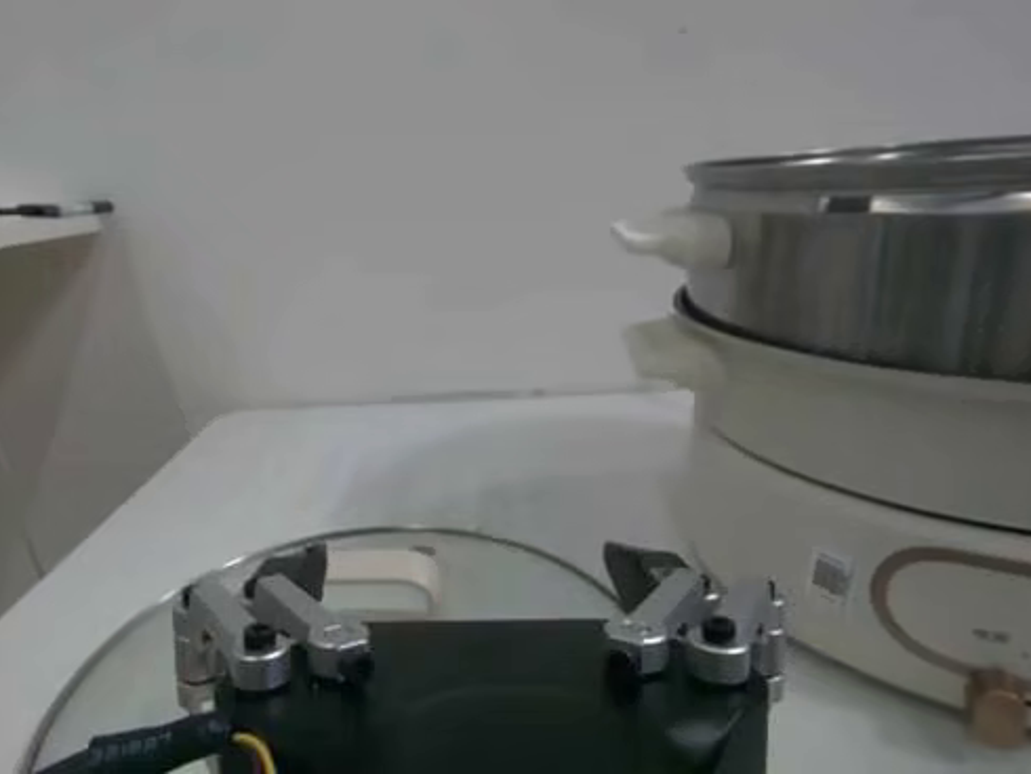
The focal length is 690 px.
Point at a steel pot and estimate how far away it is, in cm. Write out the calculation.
Pixel: (903, 257)
Endpoints: (856, 150), (856, 360)
Span in the image = 360 - 150 = 210 px
Physical span: about 7.7 cm
Distance = focal length * physical span / span in the image = 690 * 7.7 / 210 = 25.3 cm
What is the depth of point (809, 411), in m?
0.285
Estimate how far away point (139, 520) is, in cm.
50.5
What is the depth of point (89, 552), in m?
0.468
